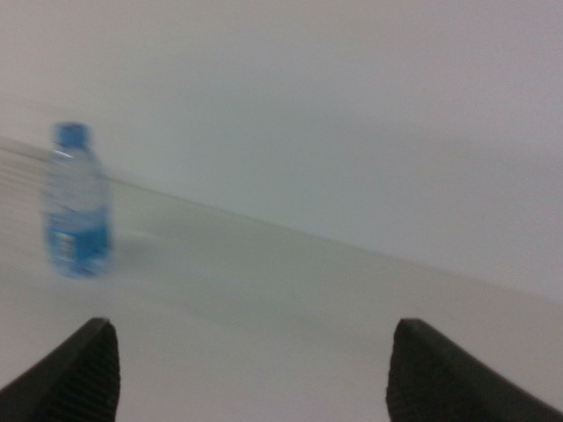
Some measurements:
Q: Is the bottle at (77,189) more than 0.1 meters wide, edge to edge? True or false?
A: False
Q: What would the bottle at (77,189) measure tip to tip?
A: It's about 0.165 meters long.
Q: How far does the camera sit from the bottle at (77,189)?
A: About 0.528 meters from the camera.
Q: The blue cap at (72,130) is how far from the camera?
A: Roughly 0.512 meters.
